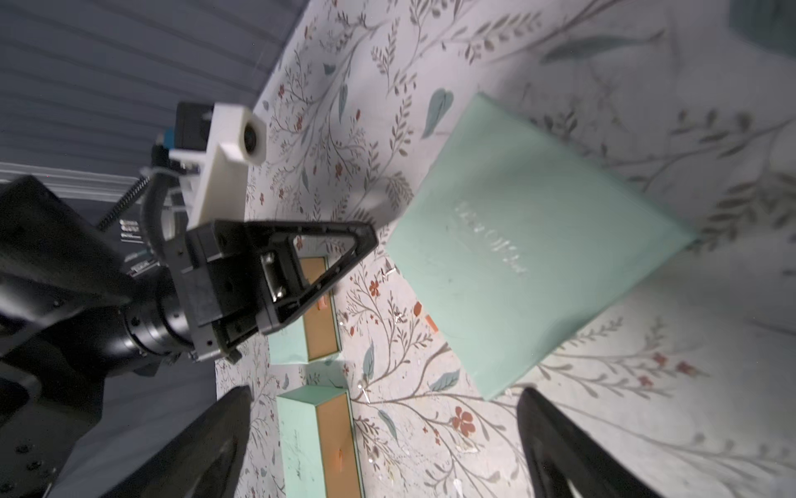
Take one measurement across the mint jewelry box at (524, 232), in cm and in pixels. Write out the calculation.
Actual size: about 8.7 cm
Endpoints: (449, 137), (593, 319)
Size in pixels = sqrt((593 - 449)^2 + (319 - 137)^2) = 232 px
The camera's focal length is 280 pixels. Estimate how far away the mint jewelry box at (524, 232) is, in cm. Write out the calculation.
Depth = focal length * actual size / size in pixels = 280 * 8.7 / 232 = 10.5 cm
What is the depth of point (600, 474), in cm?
6.2
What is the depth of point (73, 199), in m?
0.63
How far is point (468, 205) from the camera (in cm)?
12.3
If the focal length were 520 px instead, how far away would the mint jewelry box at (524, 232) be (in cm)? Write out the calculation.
Depth = focal length * actual size / size in pixels = 520 * 8.7 / 232 = 19.5 cm
